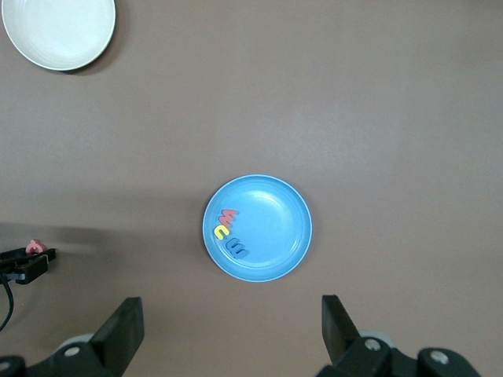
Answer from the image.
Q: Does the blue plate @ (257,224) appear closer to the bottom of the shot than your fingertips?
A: No
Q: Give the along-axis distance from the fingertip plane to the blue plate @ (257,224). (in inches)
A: 15.7 in
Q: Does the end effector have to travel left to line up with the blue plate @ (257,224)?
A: No
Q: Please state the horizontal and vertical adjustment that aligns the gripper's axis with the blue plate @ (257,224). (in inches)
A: 0.9 in right; 2.0 in down
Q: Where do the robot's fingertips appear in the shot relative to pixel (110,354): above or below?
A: Above
